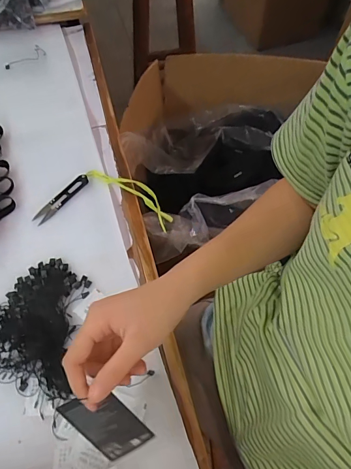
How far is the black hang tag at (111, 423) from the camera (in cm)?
34.0
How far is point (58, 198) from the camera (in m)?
0.56
